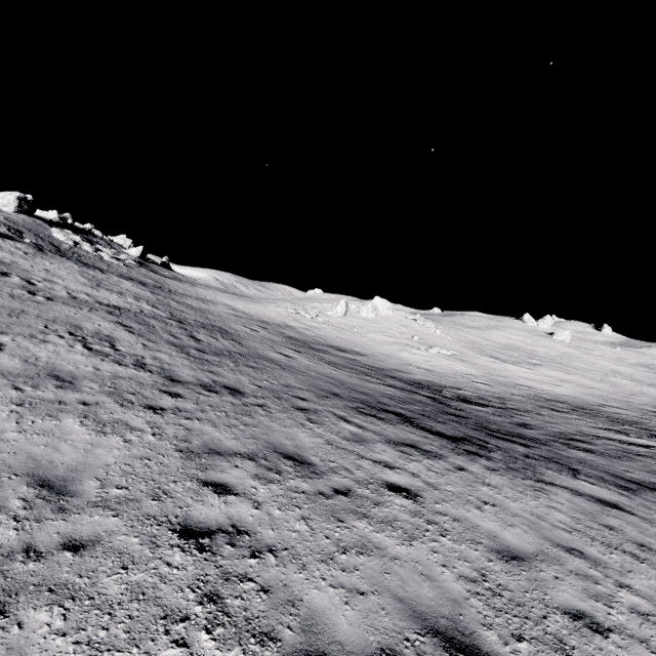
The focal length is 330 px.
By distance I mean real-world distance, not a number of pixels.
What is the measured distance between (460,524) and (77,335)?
41.9ft

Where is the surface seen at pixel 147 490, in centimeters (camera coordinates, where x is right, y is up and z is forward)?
(-281, -252, 509)

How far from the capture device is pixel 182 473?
5719 mm

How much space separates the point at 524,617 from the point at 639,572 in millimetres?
3661

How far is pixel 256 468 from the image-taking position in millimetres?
6414

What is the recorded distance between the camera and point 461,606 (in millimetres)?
4438

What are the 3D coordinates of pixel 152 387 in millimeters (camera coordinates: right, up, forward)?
(-4790, -1634, 8938)

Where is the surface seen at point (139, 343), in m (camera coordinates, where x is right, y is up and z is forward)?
(-7.10, -0.60, 12.38)

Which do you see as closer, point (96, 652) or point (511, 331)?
point (96, 652)

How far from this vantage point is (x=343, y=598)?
411 centimetres

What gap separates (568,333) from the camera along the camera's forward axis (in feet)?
228

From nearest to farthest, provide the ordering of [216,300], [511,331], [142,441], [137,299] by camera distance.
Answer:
[142,441] → [137,299] → [216,300] → [511,331]

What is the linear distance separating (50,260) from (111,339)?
17500 millimetres

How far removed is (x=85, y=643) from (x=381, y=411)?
10341 mm

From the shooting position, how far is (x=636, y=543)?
7219 millimetres

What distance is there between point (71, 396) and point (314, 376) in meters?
9.35

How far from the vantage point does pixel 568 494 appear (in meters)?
9.02

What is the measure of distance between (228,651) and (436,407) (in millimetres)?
14030

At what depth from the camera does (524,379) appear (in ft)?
110

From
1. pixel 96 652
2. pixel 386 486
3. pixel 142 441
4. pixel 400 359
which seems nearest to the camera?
pixel 96 652

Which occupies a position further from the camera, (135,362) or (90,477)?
(135,362)

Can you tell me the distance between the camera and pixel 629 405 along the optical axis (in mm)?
30875

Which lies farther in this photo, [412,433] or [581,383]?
[581,383]
